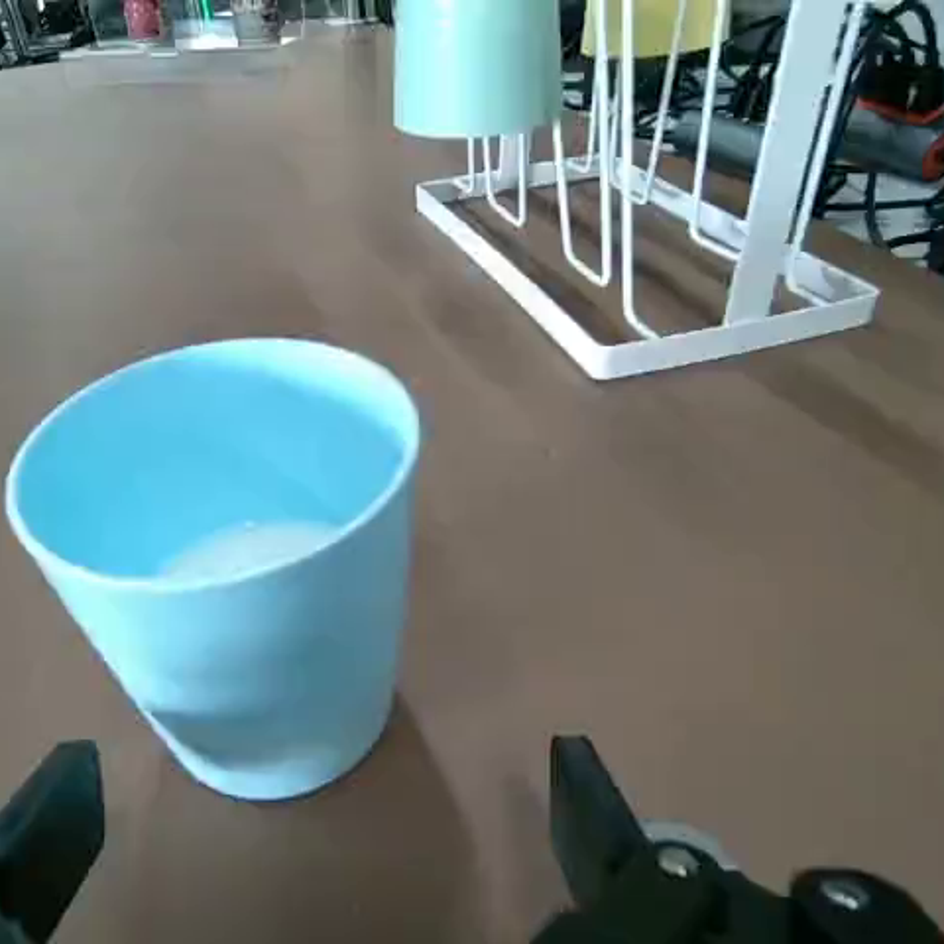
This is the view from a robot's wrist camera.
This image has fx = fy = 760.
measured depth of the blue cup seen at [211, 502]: 7.0 in
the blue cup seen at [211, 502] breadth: 2.8 in
